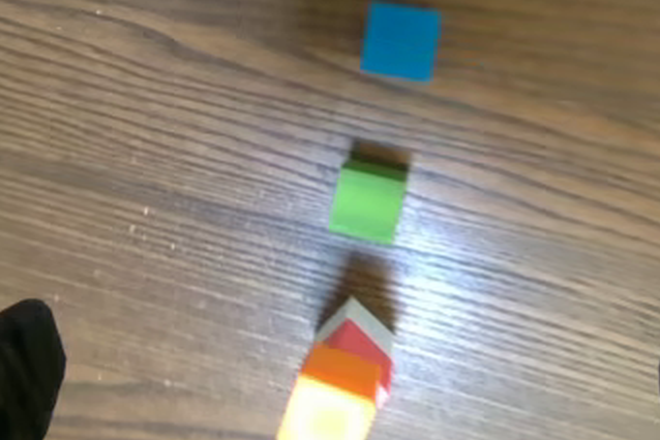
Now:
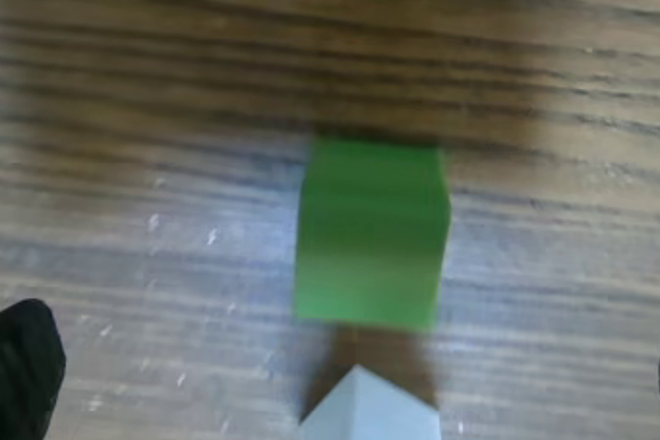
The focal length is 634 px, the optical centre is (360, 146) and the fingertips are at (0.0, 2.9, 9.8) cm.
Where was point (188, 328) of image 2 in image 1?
[265, 260]
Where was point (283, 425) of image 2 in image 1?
[305, 335]
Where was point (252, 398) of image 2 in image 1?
[291, 313]
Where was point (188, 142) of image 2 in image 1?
[289, 153]
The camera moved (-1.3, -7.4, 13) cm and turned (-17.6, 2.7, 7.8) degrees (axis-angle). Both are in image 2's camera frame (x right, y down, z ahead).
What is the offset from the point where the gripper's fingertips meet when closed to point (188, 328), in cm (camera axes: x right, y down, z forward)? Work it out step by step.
Same point in image 1: (265, 260)
Lens distortion: small
Without the rotation = (265, 260) rotated by (17.6, -2.7, -7.8) degrees = (238, 78)
Parallax in y = 78 − 328 = -250 px
Pixels from centre = 78 − 146 = -68 px
Depth = (focal length × move down − pixels from centre × move ahead) ÷ parallax = (634 × (-7.4) − (-68) × 13) ÷ (-250) = (-4691.6 − (-884)) ÷ (-250) = -3807.6 ÷ (-250) = 15.2 cm
Right of the camera = (x − centre x) × depth ÷ focal length = (188 − 360) × 15.2 ÷ 634 = -4.1 cm
Down from the camera = (y − centre y) × depth ÷ focal length = (328 − 146) × 15.2 ÷ 634 = 4.4 cm
From the fingertips = (right, down, depth) − fingertips = (-4.1, 4.4, 15.2) − (0.0, 2.9, 9.8) = (-4.1, 1.5, 5.4) cm
If I closed now, would that point be between the fingertips? no
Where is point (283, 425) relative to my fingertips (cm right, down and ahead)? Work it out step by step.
Same point in image 1: (305, 335)
Lens distortion: small
Without the rotation = (305, 335) rotated by (17.6, -2.7, -7.8) degrees = (290, 143)
Parallax in y = 143 − 425 = -282 px
Pixels from centre = 143 − 146 = -3 px
Depth = (focal length × move down − pixels from centre × move ahead) ÷ parallax = (634 × (-7.4) − (-3) × 13) ÷ (-282) = (-4691.6 − (-39)) ÷ (-282) = -4652.6 ÷ (-282) = 16.5 cm
Right of the camera = (x − centre x) × depth ÷ focal length = (283 − 360) × 16.5 ÷ 634 = -2.0 cm
Down from the camera = (y − centre y) × depth ÷ focal length = (425 − 146) × 16.5 ÷ 634 = 7.3 cm
From the fingertips = (right, down, depth) − fingertips = (-2.0, 7.3, 16.5) − (0.0, 2.9, 9.8) = (-2.0, 4.4, 6.7) cm
If I closed now, would that point be between the fingertips? no
